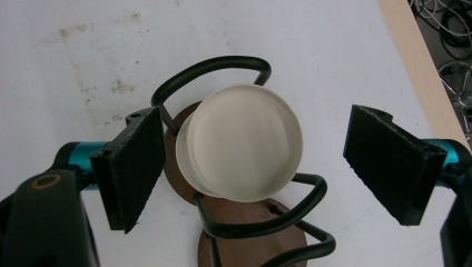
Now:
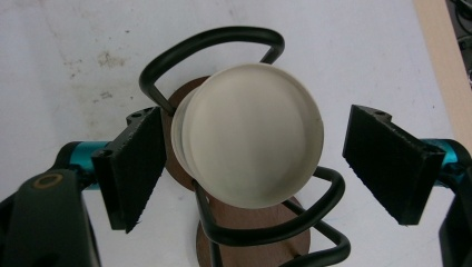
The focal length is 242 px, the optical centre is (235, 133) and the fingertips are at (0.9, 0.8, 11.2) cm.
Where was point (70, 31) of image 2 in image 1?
[88, 63]
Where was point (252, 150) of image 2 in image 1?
[245, 154]
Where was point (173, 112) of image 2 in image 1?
[176, 132]
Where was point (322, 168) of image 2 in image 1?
[307, 174]
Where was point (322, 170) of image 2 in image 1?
[307, 176]
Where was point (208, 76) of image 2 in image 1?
[208, 95]
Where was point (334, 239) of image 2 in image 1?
[321, 238]
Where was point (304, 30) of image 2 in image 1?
[294, 58]
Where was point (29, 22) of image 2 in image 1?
[53, 56]
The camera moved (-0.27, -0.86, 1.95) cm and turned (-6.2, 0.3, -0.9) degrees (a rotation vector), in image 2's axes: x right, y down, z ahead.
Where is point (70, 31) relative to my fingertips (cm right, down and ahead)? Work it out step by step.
In image 1: (88, 63)
Lens distortion: small
With the camera's turn undone = (88, 63) rotated by (6.2, -0.3, 0.9) degrees = (82, 31)
Shift in x = 82 - 70 = 12 px
Pixels from centre = 82 - 235 = -153 px
Depth = (focal length · move right - pixels from centre · move ahead) / shift = (242 · (-0.27) - (-153) · 1.95) / 12 = (-65.34 - (-298.35)) / 12 = 233.01 / 12 = 19.4 cm
Right of the camera = (x - centre x) · depth / focal length = (70 - 235) · 19.4 / 242 = -13.2 cm
Down from the camera = (y - centre y) · depth / focal length = (31 - 133) · 19.4 / 242 = -8.2 cm
From the fingertips = (right, down, depth) - fingertips = (-13.2, -8.2, 19.4) - (0.9, 0.8, 11.2) = (-14.1, -9.0, 8.2) cm
Between the fingers? no
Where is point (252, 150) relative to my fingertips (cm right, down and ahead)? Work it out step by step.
In image 1: (245, 154)
Lens distortion: small
With the camera's turn undone = (245, 154) rotated by (6.2, -0.3, 0.9) degrees = (244, 128)
Shift in y = 128 - 150 = -22 px
Pixels from centre = 128 - 133 = -5 px
Depth = (focal length · move down - pixels from centre · move ahead) / shift = (242 · (-0.86) - (-5) · 1.95) / (-22) = (-208.12 - (-9.75)) / (-22) = -198.37 / (-22) = 9.0 cm
Right of the camera = (x - centre x) · depth / focal length = (252 - 235) · 9.0 / 242 = 0.6 cm
Down from the camera = (y - centre y) · depth / focal length = (150 - 133) · 9.0 / 242 = 0.6 cm
From the fingertips = (right, down, depth) - fingertips = (0.6, 0.6, 9.0) - (0.9, 0.8, 11.2) = (-0.3, -0.2, -2.2) cm
Between the fingers? yes
